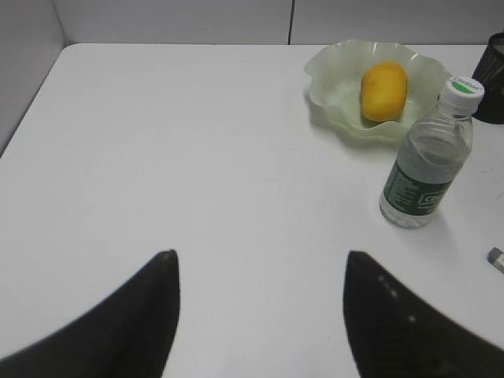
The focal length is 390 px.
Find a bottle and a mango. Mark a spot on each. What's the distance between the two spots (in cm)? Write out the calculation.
Bottle: at (424, 173), depth ~ 36.8 cm
Mango: at (383, 90), depth ~ 52.6 cm
Offset across the image ~ 11.3 cm
Depth offset = 52.6 - 36.8 = 15.8 cm
Straight-line distance = sqrt(offset across the image**2 + depth offset**2) = sqrt(11.3**2 + 15.8**2) = 19.4 cm
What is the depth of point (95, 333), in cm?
7.4
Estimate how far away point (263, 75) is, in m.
0.624
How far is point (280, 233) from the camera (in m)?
0.418
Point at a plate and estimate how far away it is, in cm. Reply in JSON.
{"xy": [331, 79], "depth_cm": 58.8}
